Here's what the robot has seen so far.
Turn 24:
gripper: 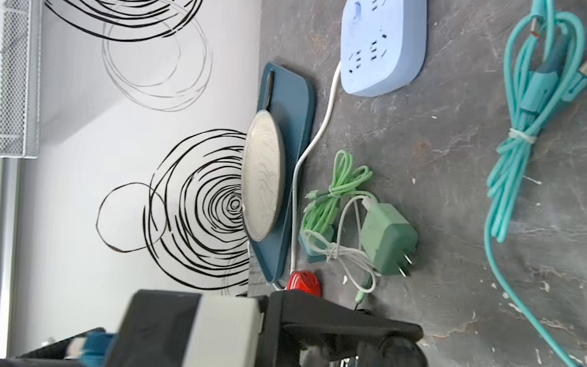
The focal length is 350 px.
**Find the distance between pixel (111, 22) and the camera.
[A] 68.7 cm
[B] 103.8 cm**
A

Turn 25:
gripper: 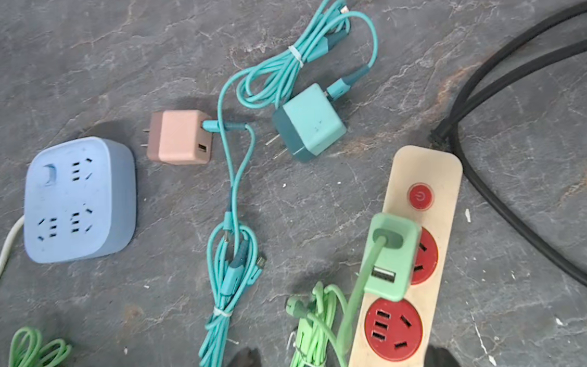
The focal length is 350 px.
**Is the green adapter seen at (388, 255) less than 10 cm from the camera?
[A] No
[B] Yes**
A

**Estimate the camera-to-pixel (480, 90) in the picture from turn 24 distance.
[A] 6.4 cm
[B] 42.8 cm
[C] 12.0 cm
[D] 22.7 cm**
D

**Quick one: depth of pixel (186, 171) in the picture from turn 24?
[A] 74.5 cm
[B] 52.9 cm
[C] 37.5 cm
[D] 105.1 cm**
A

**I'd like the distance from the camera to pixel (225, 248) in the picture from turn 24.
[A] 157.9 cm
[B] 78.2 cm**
B

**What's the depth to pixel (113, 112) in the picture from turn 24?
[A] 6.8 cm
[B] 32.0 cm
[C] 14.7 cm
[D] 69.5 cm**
D

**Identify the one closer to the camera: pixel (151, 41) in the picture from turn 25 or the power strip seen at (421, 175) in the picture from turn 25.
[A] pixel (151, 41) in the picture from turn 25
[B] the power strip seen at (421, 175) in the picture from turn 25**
B

